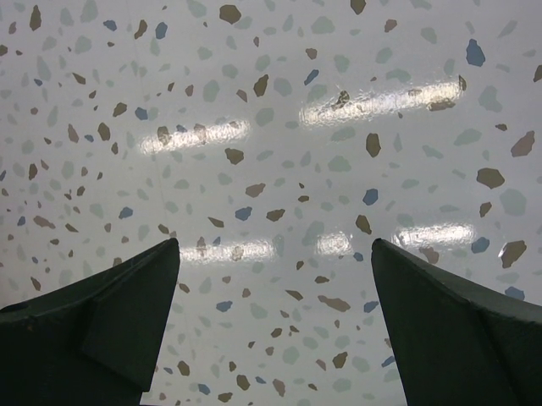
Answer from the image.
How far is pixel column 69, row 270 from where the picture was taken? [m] about 0.391 meters
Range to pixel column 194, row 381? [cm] about 37.4 centimeters
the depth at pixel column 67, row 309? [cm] about 7.3 centimeters
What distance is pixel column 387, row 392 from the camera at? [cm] about 32.2 centimeters
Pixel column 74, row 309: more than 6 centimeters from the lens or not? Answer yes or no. yes
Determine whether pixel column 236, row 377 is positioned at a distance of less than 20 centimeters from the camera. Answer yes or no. no
